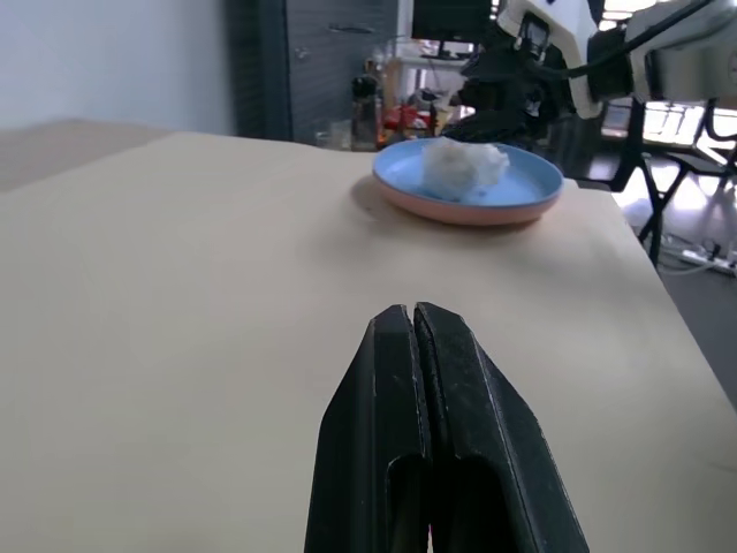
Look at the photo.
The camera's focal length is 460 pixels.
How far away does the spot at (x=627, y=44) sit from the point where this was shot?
Approx. 32.7 centimeters
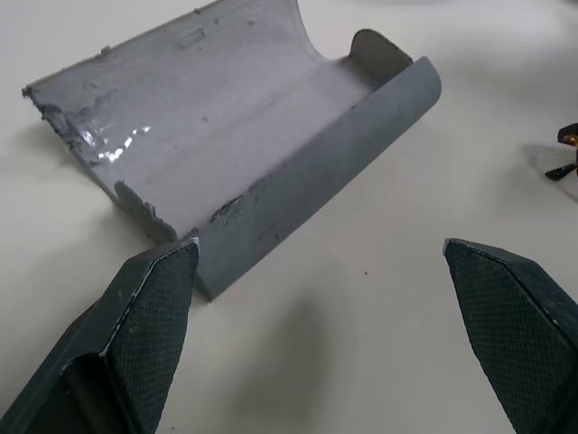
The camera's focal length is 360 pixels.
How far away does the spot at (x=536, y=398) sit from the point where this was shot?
Approx. 6.4 centimeters
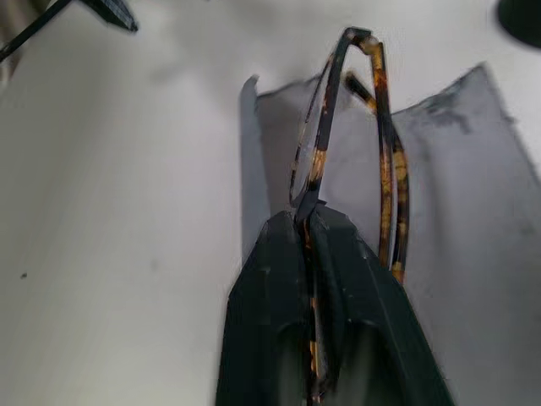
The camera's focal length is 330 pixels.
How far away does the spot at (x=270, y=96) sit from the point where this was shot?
Approx. 18.3 centimeters
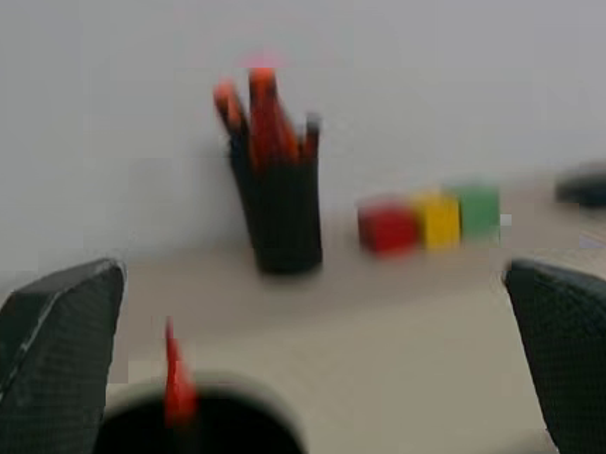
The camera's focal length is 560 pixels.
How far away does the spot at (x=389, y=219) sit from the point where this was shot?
Approx. 51.8 centimeters
